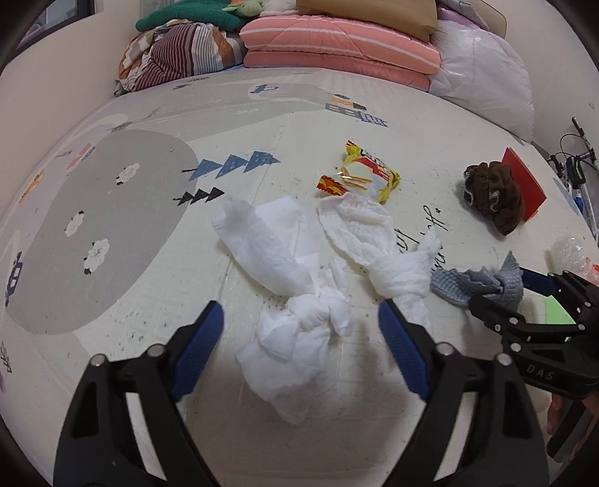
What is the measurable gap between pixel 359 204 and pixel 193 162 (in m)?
0.18

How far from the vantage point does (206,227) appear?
0.531ft

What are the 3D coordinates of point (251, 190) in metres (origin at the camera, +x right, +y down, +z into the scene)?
(-0.039, -0.041, 0.175)

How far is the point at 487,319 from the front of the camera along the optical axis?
115 mm

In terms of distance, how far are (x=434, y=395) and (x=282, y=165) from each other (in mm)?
191

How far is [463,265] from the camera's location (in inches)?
6.77

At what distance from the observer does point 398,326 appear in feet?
0.29

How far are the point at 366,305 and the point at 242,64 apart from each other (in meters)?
0.85

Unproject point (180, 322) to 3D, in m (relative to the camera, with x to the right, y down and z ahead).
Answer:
(-0.074, 0.048, 0.121)

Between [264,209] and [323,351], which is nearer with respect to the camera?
[323,351]

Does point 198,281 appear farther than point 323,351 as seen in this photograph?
Yes

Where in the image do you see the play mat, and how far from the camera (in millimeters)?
(112, 232), 170 millimeters

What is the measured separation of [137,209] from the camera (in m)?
0.18

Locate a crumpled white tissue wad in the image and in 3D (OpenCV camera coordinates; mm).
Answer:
(300, 333), at (0, 42, 101)

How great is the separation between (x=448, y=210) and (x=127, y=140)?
49.1 centimetres

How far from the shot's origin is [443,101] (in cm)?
48.8

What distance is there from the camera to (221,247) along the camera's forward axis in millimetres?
152

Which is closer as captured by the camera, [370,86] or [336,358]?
[336,358]

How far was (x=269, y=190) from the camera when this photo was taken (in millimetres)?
175
